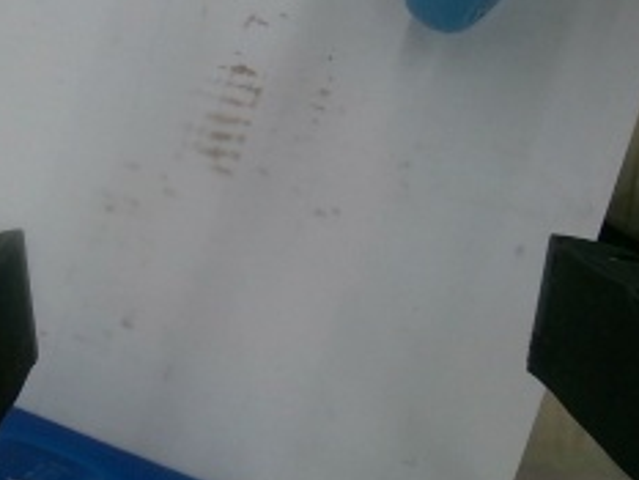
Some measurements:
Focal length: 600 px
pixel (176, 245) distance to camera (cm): 38.2
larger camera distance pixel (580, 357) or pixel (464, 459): pixel (464, 459)
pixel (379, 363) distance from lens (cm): 39.1
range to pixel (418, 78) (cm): 39.0
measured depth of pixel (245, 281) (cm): 38.4
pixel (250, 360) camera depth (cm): 38.5
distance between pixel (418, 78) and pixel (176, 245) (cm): 18.8
